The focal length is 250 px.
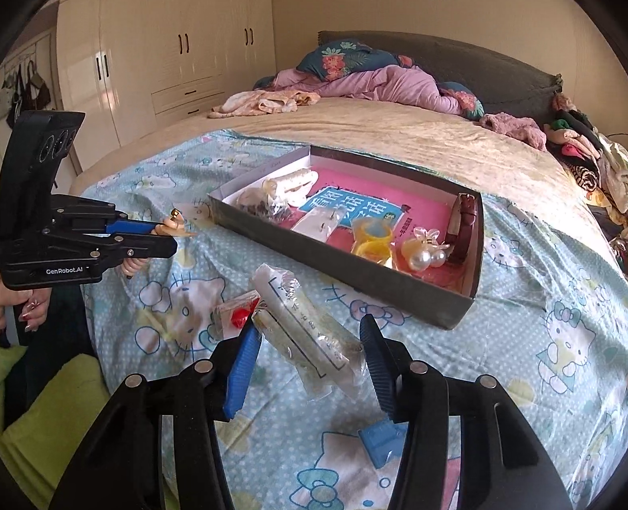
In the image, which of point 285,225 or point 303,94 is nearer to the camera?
point 285,225

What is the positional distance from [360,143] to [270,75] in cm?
267.9

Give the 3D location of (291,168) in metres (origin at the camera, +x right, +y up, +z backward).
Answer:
(-0.037, 0.145, -0.392)

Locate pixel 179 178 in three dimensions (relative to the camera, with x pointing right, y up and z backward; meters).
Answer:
(-0.270, 0.155, -0.427)

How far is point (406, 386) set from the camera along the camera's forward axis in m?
0.066

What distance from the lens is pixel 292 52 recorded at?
6.786 feet

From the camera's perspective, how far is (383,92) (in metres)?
1.180

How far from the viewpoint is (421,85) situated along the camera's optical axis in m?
1.069

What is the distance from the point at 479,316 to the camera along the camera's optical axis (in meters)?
0.183

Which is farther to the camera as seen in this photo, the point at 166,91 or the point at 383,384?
the point at 166,91

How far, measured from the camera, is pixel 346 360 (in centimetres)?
9.6

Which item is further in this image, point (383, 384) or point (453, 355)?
point (453, 355)

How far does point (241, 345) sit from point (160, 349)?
0.491 feet

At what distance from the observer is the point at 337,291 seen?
0.695 feet

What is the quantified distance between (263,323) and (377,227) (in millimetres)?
187

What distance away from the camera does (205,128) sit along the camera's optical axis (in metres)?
0.804

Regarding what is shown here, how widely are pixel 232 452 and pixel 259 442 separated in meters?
0.022
